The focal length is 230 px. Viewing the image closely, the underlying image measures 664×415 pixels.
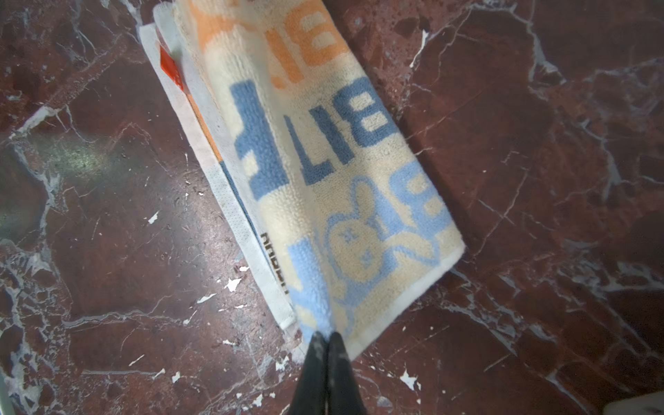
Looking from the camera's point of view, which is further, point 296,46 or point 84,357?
point 84,357

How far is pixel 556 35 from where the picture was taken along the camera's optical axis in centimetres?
16.1

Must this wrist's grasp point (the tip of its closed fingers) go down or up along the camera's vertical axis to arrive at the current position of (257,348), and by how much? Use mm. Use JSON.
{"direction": "down", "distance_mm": 48}

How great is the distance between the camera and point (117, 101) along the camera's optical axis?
197 millimetres

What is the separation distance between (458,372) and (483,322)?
0.120ft

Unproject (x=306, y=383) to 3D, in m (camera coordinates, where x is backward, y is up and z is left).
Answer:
(-0.068, -0.047, 0.005)

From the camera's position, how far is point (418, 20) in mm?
172

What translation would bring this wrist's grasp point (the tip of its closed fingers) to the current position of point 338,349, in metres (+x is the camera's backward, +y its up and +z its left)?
(0.013, 0.005, -0.006)

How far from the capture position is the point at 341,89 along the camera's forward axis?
156 mm

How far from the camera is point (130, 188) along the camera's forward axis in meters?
0.19

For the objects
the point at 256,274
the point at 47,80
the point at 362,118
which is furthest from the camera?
the point at 47,80

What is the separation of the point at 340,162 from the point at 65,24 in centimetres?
27.4

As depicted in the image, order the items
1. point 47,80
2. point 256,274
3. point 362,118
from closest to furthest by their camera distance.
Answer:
point 362,118
point 256,274
point 47,80

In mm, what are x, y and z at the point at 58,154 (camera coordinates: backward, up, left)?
(-202, 45, 229)

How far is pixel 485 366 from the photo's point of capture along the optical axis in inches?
6.23

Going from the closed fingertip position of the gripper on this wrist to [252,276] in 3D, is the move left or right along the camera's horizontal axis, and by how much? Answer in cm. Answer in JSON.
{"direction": "left", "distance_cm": 5.3}

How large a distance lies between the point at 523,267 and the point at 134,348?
0.30m

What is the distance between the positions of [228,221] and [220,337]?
0.08 m

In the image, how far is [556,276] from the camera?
155 mm

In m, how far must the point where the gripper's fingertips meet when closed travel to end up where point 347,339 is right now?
0.04

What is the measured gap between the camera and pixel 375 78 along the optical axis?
17.3 centimetres

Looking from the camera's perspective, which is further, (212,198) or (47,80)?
(47,80)

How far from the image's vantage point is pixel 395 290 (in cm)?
14.1

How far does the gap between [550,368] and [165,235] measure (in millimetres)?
290

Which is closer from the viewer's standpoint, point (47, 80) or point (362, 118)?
point (362, 118)

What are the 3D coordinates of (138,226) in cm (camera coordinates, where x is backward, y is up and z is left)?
(-19.1, -1.3, 15.0)

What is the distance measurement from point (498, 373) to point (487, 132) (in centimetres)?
15.4
